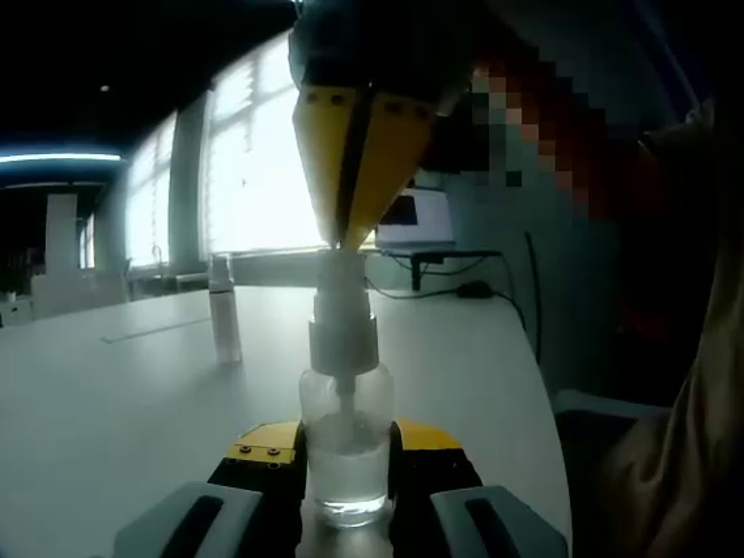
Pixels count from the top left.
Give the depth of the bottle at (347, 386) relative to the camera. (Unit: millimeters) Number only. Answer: 84
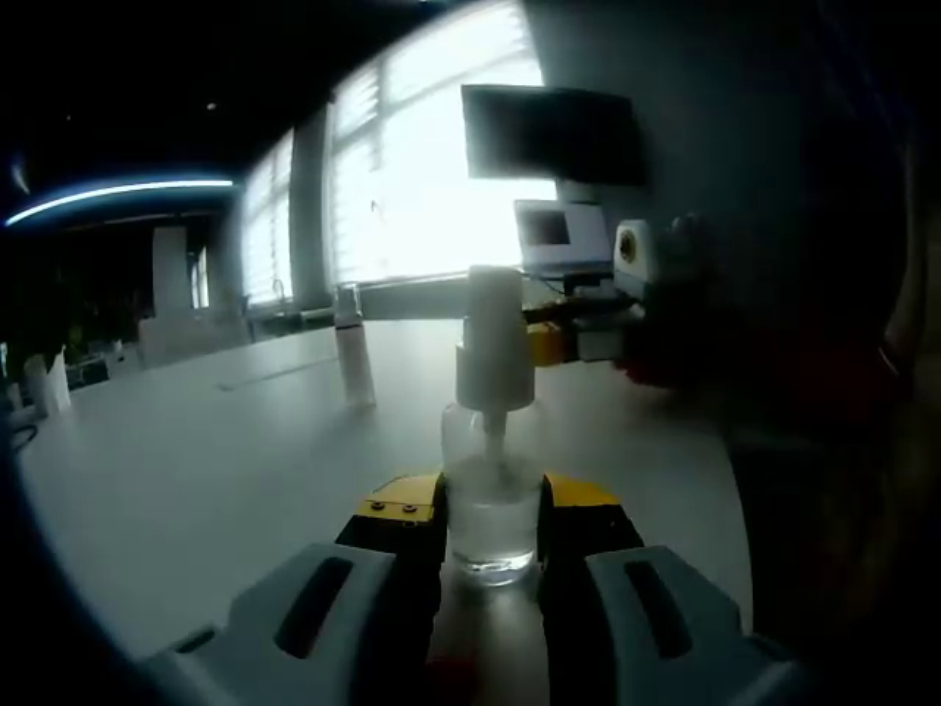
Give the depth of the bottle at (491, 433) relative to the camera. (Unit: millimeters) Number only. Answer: 83
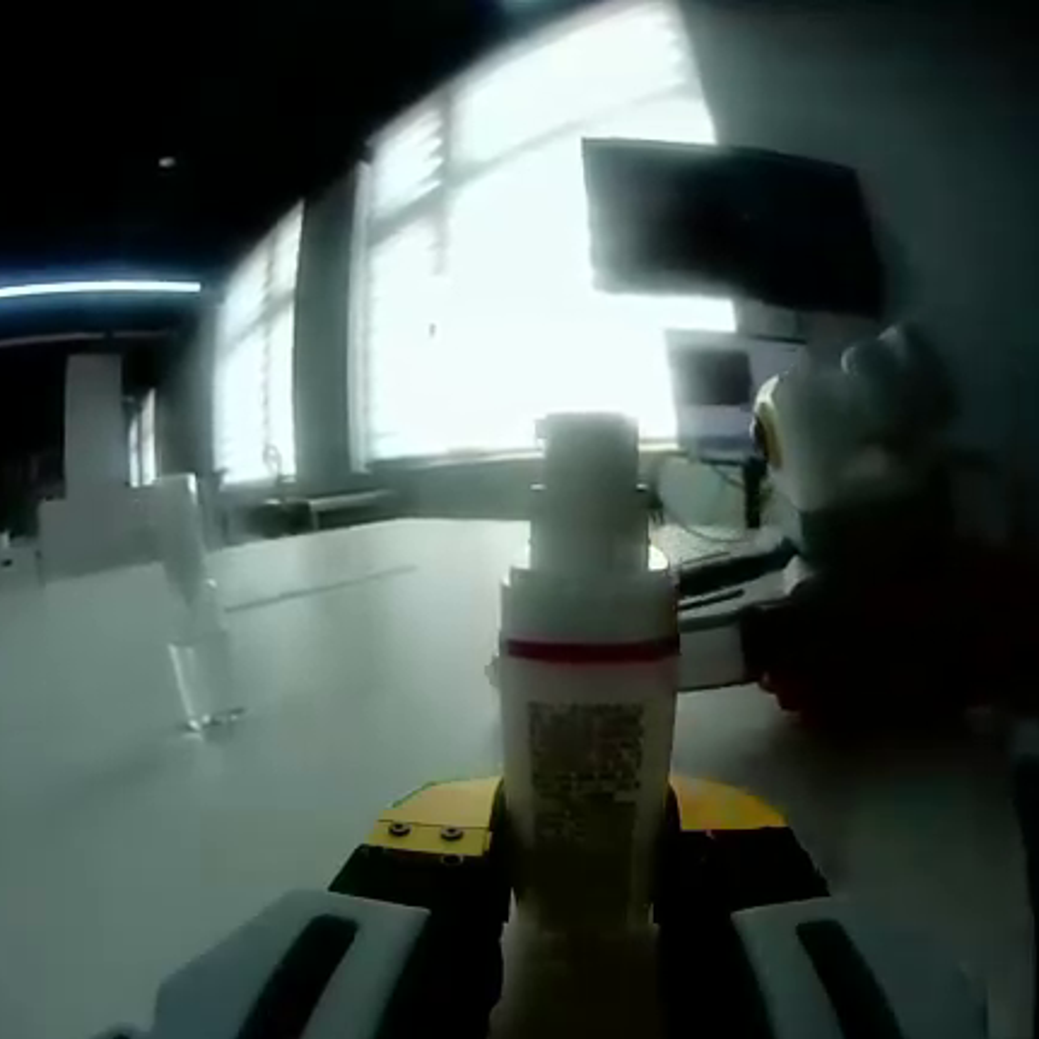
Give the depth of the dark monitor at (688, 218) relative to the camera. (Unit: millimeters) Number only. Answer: 794
